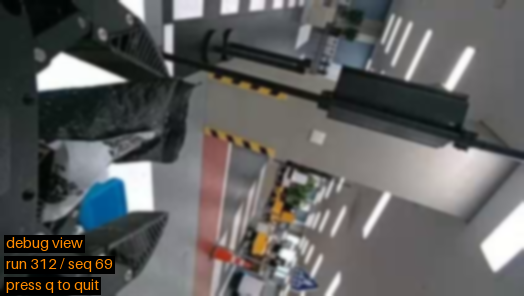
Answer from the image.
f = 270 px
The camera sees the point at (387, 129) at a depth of 5.3 ft.
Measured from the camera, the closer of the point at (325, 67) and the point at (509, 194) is the point at (509, 194).
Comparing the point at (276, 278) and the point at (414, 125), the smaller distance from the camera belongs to the point at (414, 125).
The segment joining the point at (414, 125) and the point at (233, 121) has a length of 5.4 ft.
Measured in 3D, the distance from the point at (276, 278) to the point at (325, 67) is 28.0 ft.
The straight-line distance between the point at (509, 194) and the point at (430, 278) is 3.8 ft.
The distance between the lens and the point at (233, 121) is 8.7 ft.
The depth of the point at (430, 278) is 8.8 ft.
